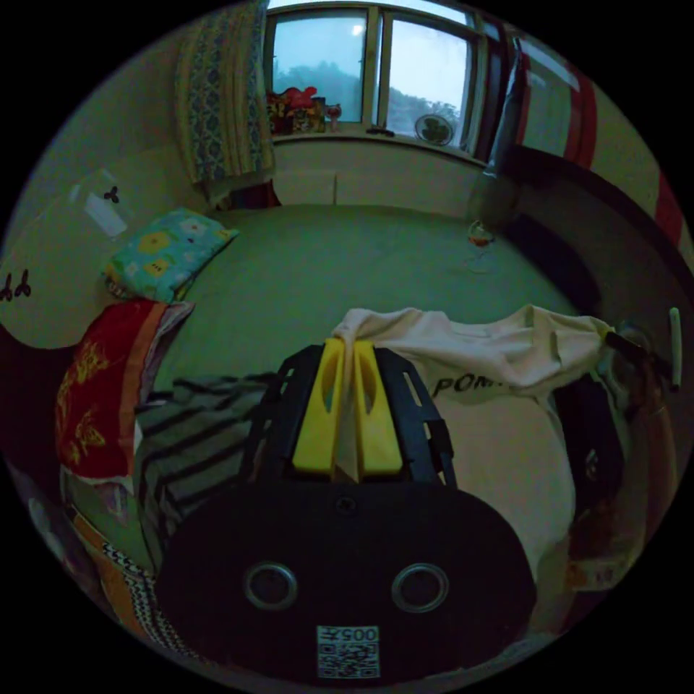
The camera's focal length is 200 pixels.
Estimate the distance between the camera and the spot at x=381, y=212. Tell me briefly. Roughly 47 inches from the viewpoint.
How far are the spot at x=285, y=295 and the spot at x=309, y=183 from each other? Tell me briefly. Best guess: 47 inches.
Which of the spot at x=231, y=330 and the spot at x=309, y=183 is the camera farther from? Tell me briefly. The spot at x=309, y=183, it's more distant.
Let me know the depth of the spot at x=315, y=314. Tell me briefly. The depth is 23 inches.
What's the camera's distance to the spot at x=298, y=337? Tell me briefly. It's 21 inches away.
